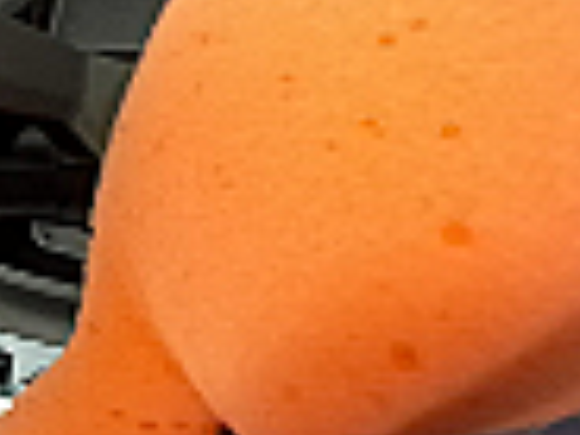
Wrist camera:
Question: distance from camera to the spot at (104, 9)? (in centimeters)
Answer: 44.1

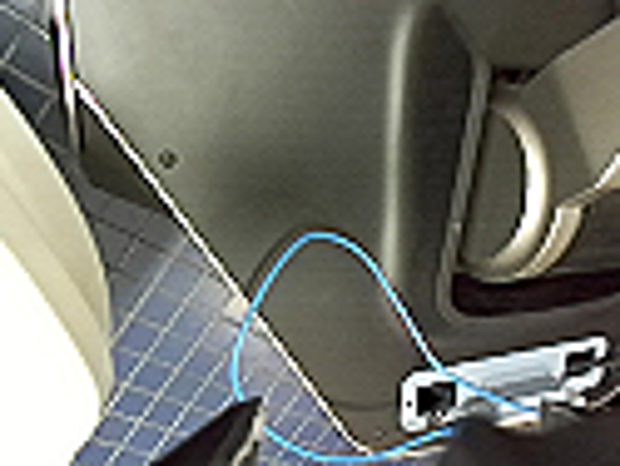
Question: distance from camera to the spot at (111, 265)? (in centimeters)
Answer: 57.4

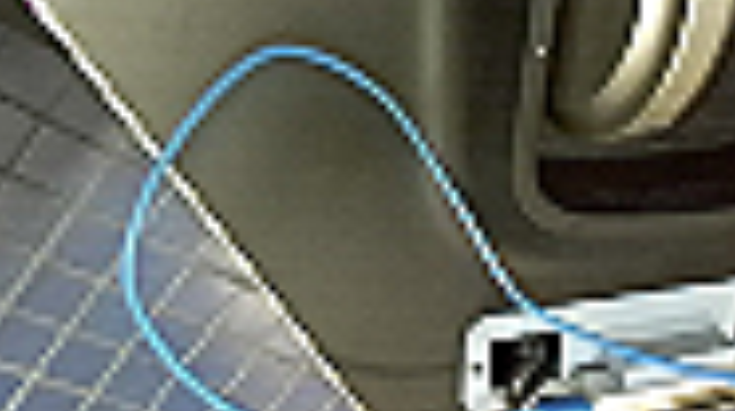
Question: distance from camera to the spot at (383, 11)? (in centimeters)
Answer: 27.6

